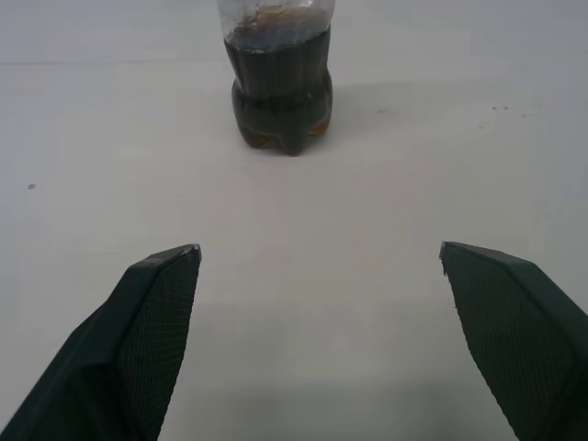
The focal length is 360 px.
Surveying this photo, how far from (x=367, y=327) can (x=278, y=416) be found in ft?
0.131

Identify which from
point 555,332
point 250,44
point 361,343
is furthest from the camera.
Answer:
point 250,44

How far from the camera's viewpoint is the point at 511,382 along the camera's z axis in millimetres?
72

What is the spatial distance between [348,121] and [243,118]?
0.216 feet

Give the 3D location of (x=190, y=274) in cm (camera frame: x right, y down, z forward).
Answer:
(-2.7, 1.4, 9.5)

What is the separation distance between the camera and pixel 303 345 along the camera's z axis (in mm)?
117

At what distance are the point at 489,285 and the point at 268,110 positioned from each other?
0.141 metres

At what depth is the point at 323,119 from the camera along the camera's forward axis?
7.87 inches

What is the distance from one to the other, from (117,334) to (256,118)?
152mm

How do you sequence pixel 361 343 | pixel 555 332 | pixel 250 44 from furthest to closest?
1. pixel 250 44
2. pixel 361 343
3. pixel 555 332

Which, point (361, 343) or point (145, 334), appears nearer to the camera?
point (145, 334)

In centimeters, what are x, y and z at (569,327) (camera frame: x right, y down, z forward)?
(4.6, 1.8, 6.0)

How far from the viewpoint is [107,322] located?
0.204 feet

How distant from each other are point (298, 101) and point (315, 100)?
0.034 feet

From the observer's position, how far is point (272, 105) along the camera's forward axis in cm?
18.6

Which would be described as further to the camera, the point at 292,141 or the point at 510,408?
the point at 292,141

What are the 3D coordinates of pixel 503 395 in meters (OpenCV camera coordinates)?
(0.043, 0.036, 0.075)

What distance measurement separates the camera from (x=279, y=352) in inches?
4.45

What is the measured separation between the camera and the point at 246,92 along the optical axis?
187 millimetres

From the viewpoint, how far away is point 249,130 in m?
0.202

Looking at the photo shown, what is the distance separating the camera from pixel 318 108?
0.193 m

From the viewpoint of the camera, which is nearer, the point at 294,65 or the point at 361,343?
the point at 361,343

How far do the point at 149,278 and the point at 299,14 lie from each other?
0.475 feet
